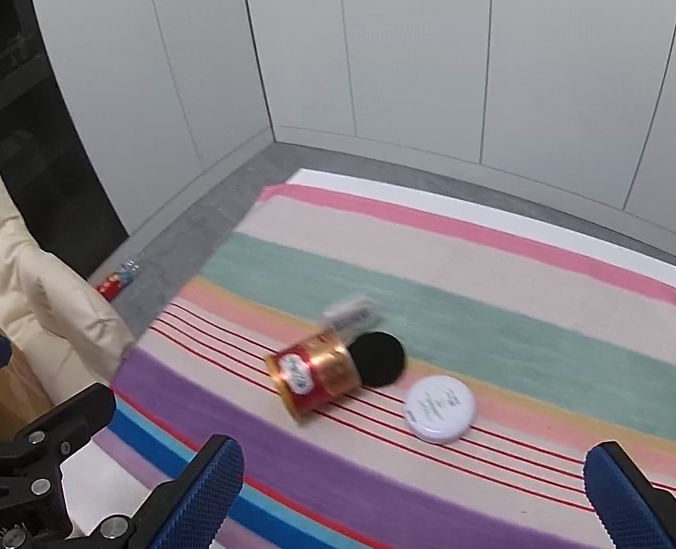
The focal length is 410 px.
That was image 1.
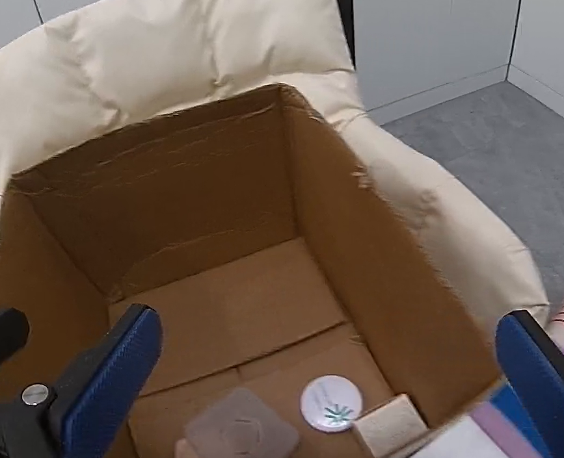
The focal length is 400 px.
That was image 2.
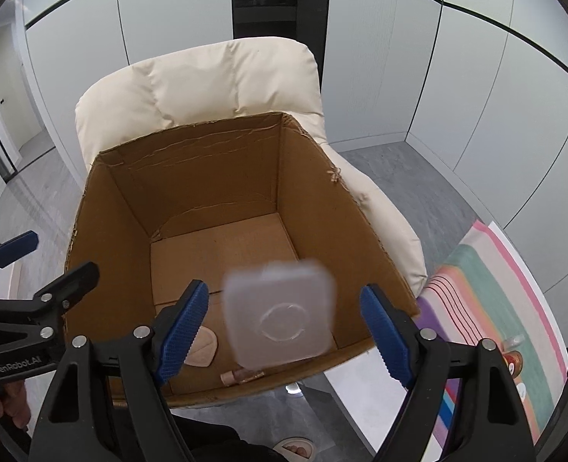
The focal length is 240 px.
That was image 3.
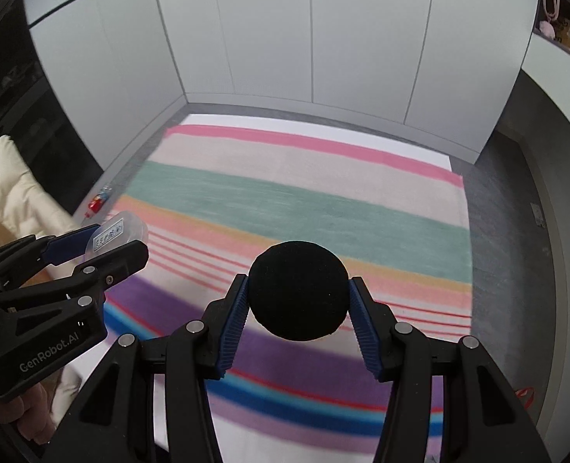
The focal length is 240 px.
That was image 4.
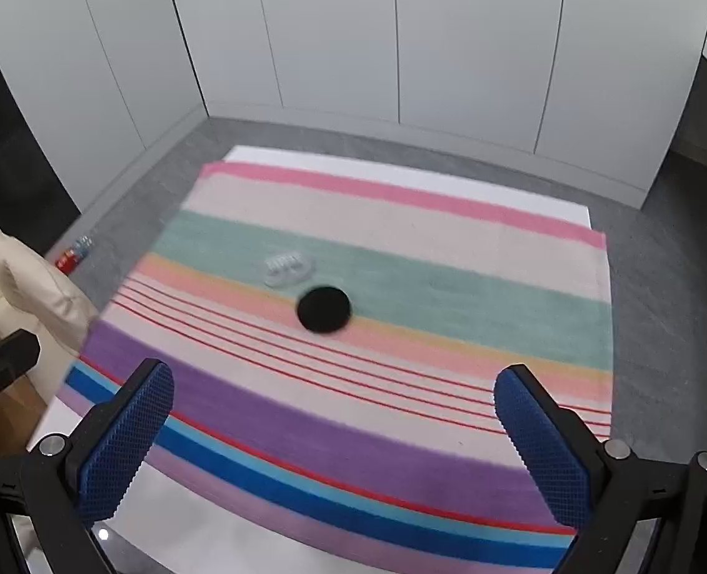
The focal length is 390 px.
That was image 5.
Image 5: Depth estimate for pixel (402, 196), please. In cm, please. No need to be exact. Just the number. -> 48
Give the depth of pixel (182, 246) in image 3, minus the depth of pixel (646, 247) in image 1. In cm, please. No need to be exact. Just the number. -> -59
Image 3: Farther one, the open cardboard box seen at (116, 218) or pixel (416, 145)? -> pixel (416, 145)
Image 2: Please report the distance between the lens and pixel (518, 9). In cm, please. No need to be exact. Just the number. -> 114
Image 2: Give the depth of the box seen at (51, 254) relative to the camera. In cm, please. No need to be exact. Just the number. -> 34
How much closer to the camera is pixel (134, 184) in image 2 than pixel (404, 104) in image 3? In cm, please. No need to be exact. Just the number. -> 78
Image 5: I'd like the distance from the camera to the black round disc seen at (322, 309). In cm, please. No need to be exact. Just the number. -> 38
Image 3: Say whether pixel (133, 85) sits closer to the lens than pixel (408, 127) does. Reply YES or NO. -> YES
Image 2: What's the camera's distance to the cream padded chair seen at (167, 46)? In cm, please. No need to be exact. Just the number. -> 45
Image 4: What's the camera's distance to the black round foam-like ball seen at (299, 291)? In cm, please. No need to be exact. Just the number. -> 11
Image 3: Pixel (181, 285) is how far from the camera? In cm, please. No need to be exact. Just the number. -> 36
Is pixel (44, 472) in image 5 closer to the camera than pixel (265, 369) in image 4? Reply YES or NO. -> YES
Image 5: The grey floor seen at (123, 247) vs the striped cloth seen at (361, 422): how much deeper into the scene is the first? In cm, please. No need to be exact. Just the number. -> 78
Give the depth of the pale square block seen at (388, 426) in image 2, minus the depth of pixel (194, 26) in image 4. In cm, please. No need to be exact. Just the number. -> -56
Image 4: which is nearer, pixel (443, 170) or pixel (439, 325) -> pixel (439, 325)
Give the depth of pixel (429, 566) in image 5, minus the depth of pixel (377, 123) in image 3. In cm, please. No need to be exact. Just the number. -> -96
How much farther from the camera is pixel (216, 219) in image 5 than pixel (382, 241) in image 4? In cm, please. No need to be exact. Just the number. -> 20
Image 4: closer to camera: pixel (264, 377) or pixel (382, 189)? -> pixel (264, 377)
